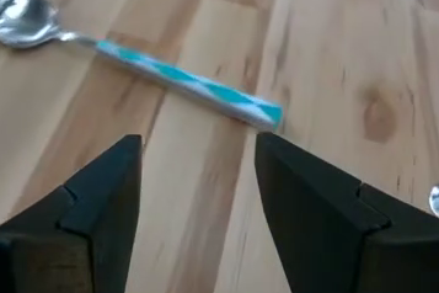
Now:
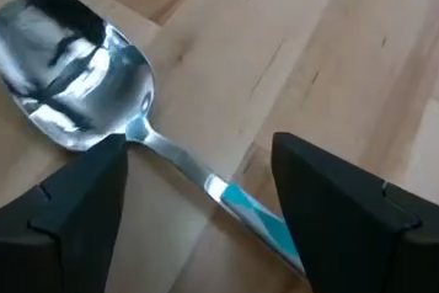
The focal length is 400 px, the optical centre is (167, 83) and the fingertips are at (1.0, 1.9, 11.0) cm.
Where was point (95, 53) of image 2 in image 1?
out of view
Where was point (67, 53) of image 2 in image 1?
out of view
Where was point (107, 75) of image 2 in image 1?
[26, 7]
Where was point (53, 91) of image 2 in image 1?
[0, 18]
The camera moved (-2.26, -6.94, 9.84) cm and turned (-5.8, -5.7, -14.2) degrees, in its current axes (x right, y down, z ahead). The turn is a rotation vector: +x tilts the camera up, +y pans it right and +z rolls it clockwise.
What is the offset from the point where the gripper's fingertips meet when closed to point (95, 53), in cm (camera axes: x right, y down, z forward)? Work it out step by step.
Same point in image 1: out of view, so can't triangulate
Depth by eye ≈ 10.8 cm
Right of the camera = (x - centre x) × depth / focal length = (95 - 167) × 10.8 / 400 = -1.9 cm
Down from the camera = (y - centre y) × depth / focal length = (53 - 83) × 10.8 / 400 = -0.8 cm
Offset = (right, down, depth) - fingertips = (-1.9, -0.8, 10.8) - (1.0, 1.9, 11.0) = (-2.9, -2.7, -0.2) cm
Between the fingers? no
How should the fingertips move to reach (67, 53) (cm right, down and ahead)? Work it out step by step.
Same point in image 1: out of view, so can't triangulate
Depth by eye ≈ 10.7 cm
Right of the camera = (x - centre x) × depth / focal length = (67 - 167) × 10.7 / 400 = -2.7 cm
Down from the camera = (y - centre y) × depth / focal length = (53 - 83) × 10.7 / 400 = -0.8 cm
Offset = (right, down, depth) - fingertips = (-2.7, -0.8, 10.7) - (1.0, 1.9, 11.0) = (-3.7, -2.7, -0.3) cm
Between the fingers? no
